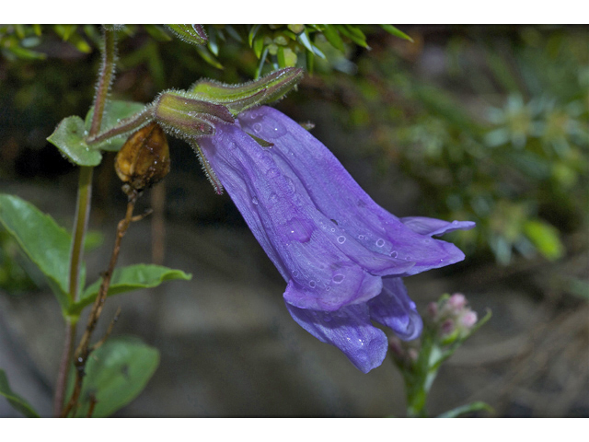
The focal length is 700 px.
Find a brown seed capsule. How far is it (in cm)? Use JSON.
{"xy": [144, 157], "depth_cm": 8.2}
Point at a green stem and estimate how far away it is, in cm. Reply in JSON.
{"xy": [84, 216], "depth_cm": 9.1}
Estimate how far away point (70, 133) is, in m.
0.087
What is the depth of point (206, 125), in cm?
8.2
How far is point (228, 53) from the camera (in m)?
0.122
